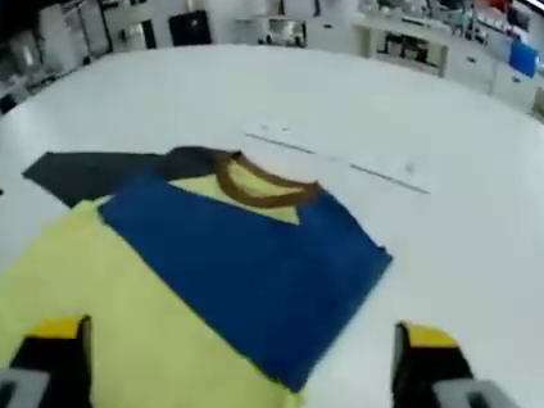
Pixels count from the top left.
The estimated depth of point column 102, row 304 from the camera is 207 millimetres.
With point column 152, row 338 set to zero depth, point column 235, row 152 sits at 183 millimetres.
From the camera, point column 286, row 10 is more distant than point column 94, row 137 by 1460 millimetres.
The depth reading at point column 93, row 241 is 261 millimetres.
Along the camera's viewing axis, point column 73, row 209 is 294 millimetres out.
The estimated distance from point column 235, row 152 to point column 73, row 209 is 244 millimetres.
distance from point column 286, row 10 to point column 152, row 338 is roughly 2513 millimetres
